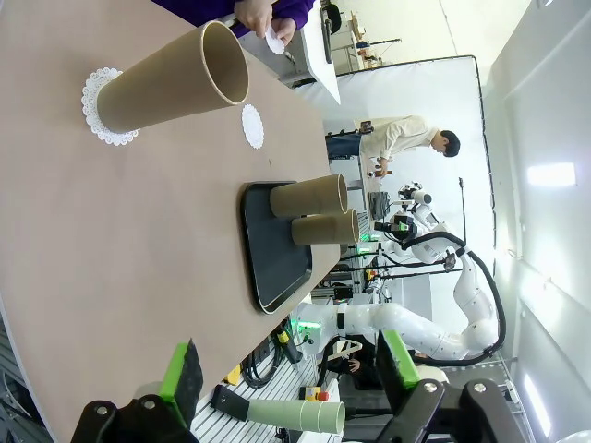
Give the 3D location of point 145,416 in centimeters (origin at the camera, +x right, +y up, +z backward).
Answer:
(-4.3, -5.6, -7.9)

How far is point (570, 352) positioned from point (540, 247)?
118.6 centimetres

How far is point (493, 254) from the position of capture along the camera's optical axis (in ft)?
12.26

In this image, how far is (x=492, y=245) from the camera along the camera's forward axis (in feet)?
12.02

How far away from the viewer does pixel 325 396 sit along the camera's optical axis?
1.13 m

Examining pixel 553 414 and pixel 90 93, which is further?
pixel 553 414

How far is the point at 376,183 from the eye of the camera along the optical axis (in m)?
2.65

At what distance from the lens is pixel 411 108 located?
10.744 feet

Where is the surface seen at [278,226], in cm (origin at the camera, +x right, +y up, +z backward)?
(-3.4, -0.3, -74.3)

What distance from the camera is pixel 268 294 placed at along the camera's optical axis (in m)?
0.66

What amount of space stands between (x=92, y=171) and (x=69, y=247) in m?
0.09

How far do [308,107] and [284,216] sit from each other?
469mm

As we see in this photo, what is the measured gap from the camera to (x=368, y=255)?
8.836 feet

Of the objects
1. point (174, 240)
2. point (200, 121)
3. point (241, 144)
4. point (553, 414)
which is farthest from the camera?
point (553, 414)

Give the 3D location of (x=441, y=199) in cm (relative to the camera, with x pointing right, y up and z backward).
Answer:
(166.4, 28.8, -349.7)

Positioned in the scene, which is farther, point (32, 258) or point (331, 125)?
point (331, 125)

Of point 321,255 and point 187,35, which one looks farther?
point 321,255

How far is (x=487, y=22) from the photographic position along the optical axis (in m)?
3.10

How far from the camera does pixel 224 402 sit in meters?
0.70

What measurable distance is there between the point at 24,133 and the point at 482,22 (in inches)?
180.95

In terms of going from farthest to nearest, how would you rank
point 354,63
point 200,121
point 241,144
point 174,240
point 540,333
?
point 354,63
point 540,333
point 241,144
point 200,121
point 174,240

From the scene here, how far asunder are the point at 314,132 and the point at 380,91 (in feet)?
8.68

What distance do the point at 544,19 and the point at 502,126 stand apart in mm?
1696
